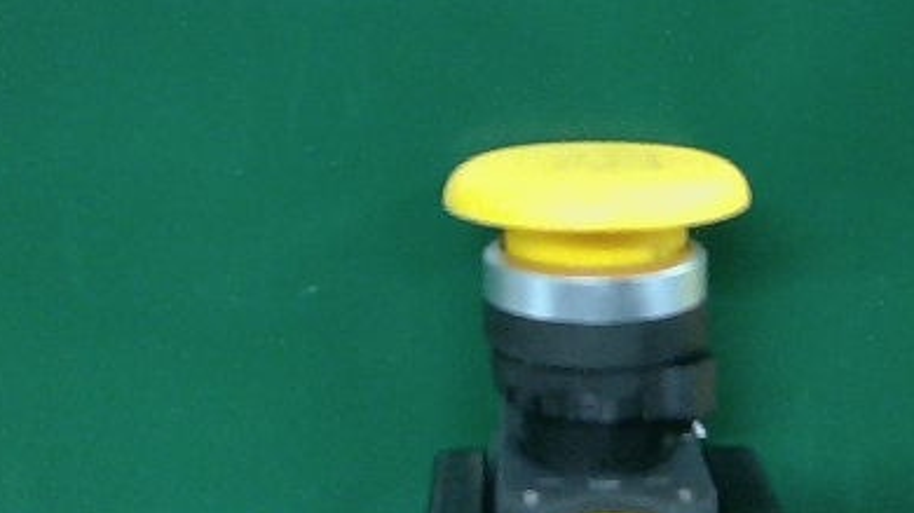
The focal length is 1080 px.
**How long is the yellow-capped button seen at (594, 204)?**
0.039 meters

